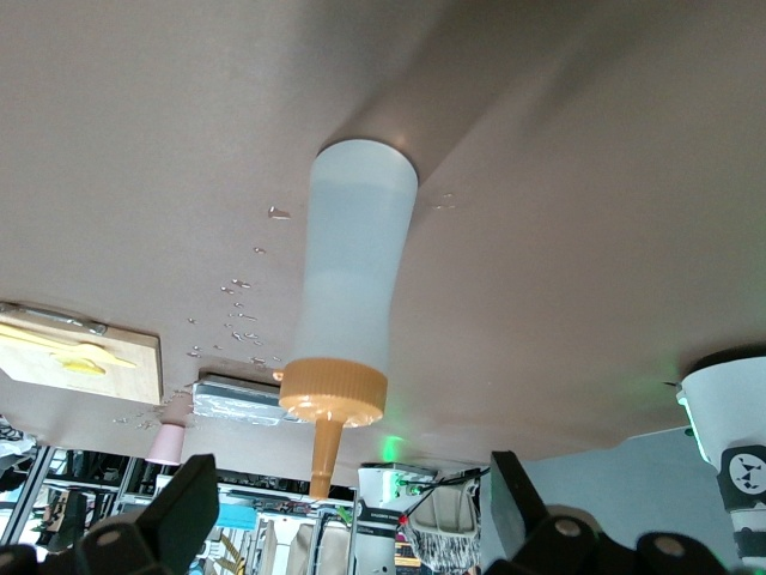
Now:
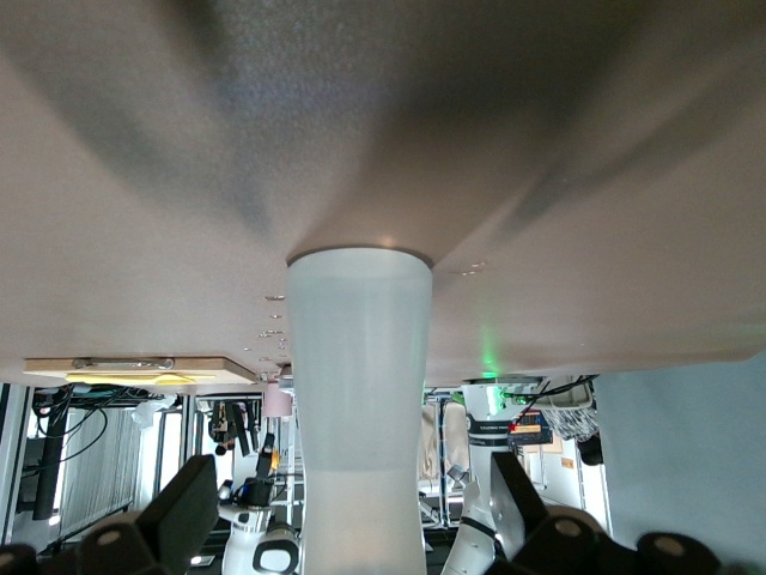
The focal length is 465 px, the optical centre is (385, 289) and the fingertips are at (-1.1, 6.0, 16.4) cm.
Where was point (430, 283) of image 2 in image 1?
[413, 204]
